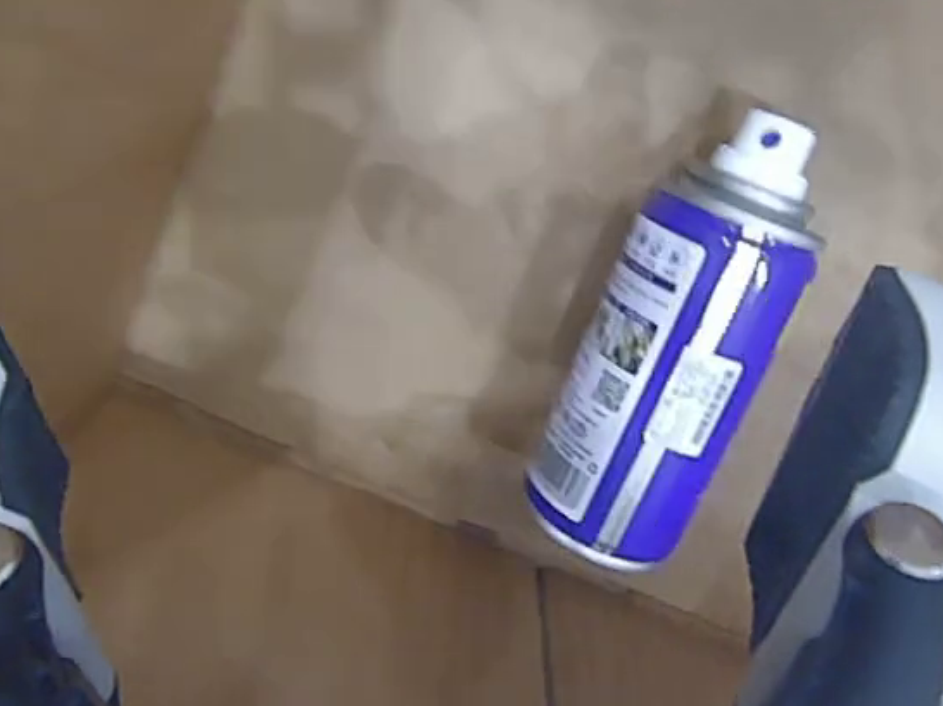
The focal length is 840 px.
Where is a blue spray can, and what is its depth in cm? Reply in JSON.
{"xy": [681, 354], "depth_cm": 19.2}
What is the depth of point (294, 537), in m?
0.223
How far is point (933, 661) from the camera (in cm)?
6.4
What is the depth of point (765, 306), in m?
0.187
